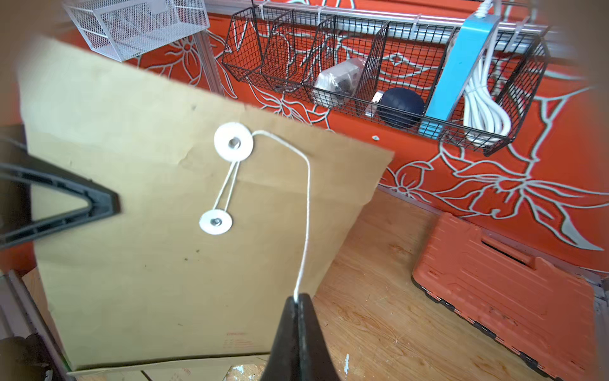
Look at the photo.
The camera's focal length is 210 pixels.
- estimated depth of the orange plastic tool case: 15.1 inches
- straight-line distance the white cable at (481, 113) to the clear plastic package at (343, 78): 9.4 inches
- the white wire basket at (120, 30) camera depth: 17.7 inches
